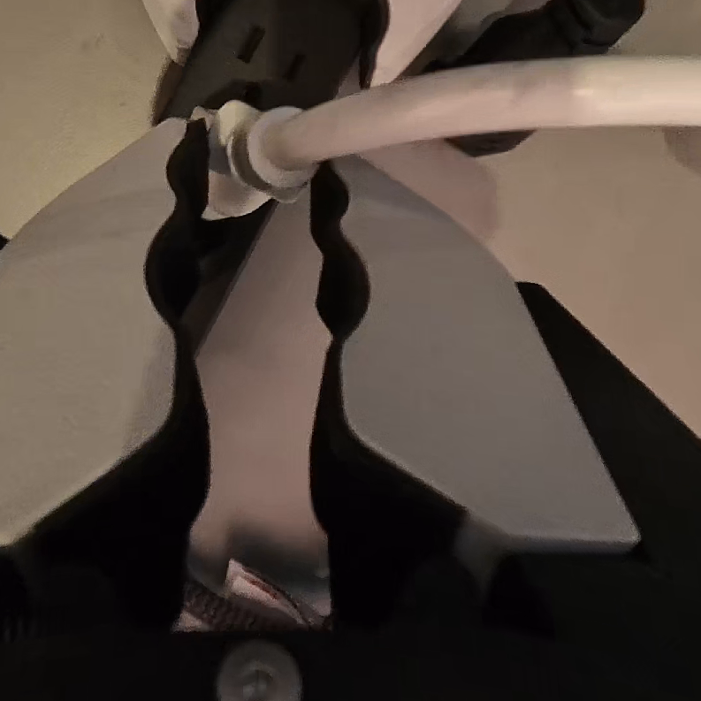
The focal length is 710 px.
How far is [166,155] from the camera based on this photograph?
11.1 centimetres

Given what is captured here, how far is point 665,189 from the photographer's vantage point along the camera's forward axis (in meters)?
0.233

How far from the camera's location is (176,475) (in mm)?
75

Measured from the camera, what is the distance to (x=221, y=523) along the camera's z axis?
0.242m

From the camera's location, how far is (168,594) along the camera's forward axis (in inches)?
9.57

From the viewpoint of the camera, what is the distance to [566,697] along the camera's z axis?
5.9cm

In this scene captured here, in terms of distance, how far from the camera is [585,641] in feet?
0.215

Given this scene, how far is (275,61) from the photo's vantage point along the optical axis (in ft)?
0.571

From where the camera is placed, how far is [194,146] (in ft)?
0.385
